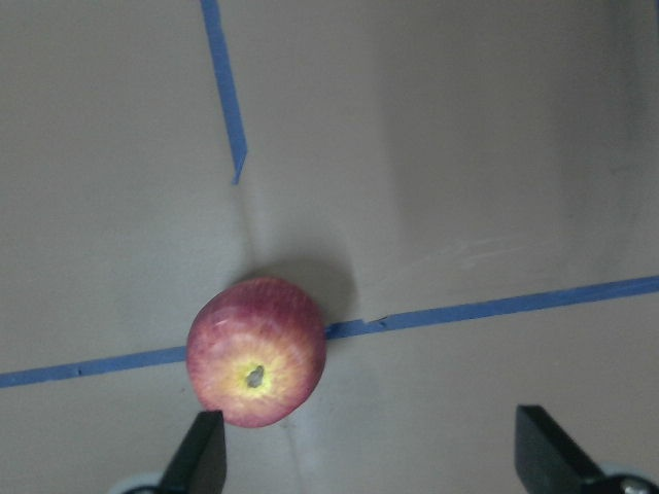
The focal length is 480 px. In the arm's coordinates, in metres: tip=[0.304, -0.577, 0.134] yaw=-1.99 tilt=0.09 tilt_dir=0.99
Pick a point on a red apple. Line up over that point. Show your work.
Red apple: pixel (257, 349)
Going straight down, the gripper lands at: (371, 320)
Gap right in the picture ≈ -0.056 m
Gap up in the picture ≈ 0.000 m
Picture right, in the arm's axes = (cos(yaw), sin(yaw)) = (cos(-1.99), sin(-1.99)) = (-0.407, -0.913)
Picture up, in the arm's axes = (-sin(yaw), cos(yaw)) = (0.913, -0.407)
Move = gap right × picture right + gap up × picture up = -0.056 × (-0.407, -0.913) + 0.000 × (0.913, -0.407) = (0.023, 0.051) m
New position = tip + move = (0.304, -0.577) + (0.023, 0.051) = (0.327, -0.526) m
Length of the move = √(0.023² + 0.051²) = 0.056 m
Lined up before the move (within 0.02 m)? 0.056 ≥ 0.02, so no
